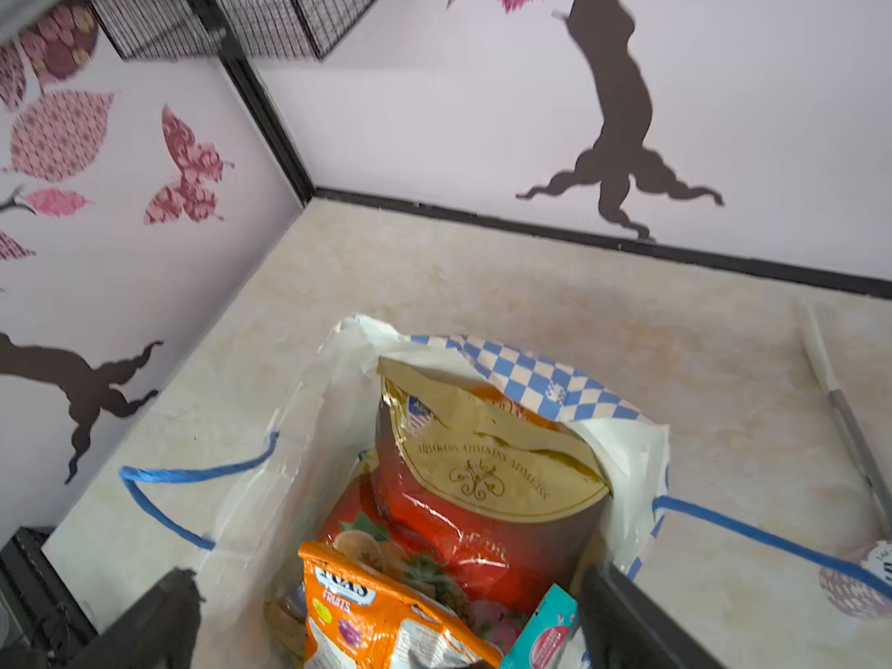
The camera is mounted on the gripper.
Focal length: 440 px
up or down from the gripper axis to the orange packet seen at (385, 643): Down.
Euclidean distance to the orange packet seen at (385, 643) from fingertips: 0.207 m.
